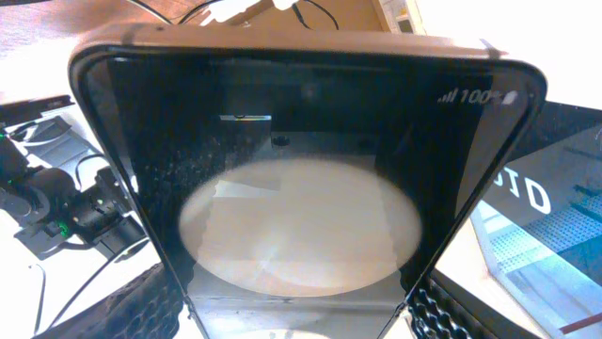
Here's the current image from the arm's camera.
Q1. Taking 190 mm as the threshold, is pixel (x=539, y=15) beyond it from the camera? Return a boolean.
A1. True

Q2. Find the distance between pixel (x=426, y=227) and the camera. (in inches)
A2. 2.9 in.

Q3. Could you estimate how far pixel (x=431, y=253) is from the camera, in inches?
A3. 3.2 in.

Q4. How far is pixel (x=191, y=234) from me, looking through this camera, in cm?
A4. 7.7 cm.

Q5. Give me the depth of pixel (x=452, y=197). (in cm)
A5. 6.8 cm.

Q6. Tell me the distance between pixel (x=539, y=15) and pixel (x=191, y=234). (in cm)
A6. 52.2 cm.

